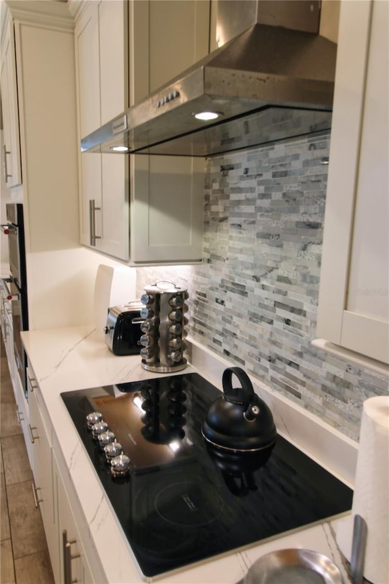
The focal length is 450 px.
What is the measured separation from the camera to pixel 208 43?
1.57m

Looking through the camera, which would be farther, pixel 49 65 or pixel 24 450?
pixel 24 450

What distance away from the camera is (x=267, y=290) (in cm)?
146

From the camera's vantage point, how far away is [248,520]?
0.99m

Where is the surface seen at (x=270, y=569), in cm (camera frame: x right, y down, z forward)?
(14, 51, 84)

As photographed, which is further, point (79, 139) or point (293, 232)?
point (79, 139)

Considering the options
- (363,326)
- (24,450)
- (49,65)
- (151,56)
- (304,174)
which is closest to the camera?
(363,326)

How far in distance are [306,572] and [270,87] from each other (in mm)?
875

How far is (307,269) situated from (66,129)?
165cm

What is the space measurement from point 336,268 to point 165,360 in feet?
4.11

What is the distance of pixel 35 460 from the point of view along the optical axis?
2.12 meters

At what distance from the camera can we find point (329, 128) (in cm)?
113

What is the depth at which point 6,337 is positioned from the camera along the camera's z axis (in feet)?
13.1

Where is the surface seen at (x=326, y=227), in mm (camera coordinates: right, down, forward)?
(212, -103, 728)

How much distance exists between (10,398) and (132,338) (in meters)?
2.12

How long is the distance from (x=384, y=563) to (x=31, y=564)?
1790mm

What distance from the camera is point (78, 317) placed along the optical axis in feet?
8.47

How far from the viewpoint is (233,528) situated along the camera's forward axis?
38.1 inches

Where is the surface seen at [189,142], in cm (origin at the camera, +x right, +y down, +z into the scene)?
(-2, -46, 139)

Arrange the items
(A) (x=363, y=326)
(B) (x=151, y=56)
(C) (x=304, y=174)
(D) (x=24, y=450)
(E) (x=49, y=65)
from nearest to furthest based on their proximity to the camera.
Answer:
(A) (x=363, y=326) → (C) (x=304, y=174) → (B) (x=151, y=56) → (E) (x=49, y=65) → (D) (x=24, y=450)

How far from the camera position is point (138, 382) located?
1771mm

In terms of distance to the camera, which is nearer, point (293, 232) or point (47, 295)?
point (293, 232)

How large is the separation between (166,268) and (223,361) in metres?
0.67
